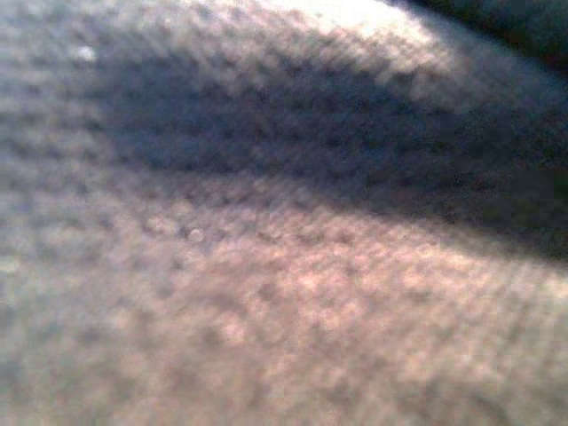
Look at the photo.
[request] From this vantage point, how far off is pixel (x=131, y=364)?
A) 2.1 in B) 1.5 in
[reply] B
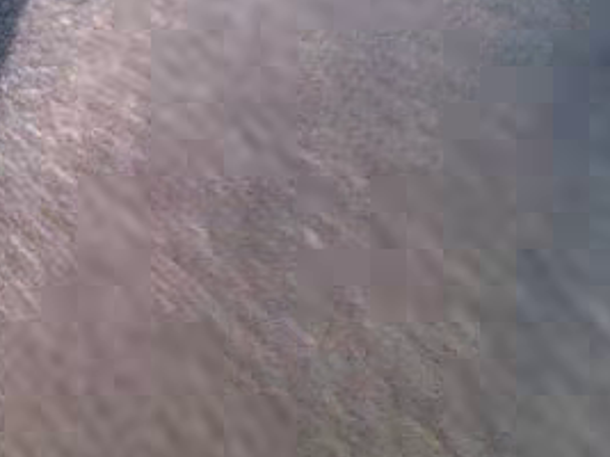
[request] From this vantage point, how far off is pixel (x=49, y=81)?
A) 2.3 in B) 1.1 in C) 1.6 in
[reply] A
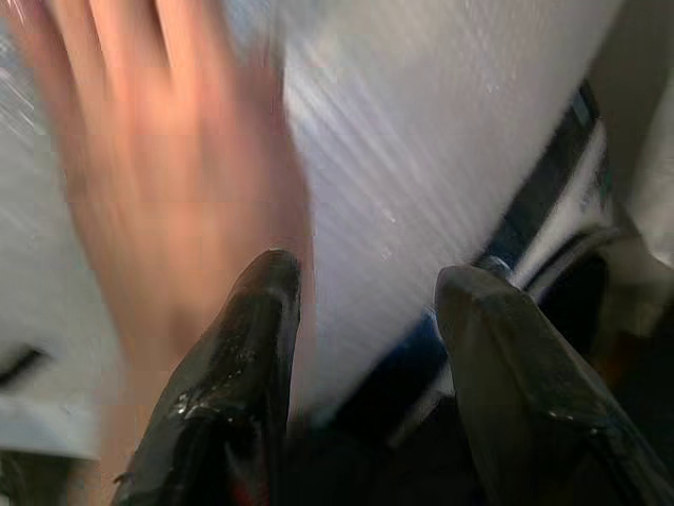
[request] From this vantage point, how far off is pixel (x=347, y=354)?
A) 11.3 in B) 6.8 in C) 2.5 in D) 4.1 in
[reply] A
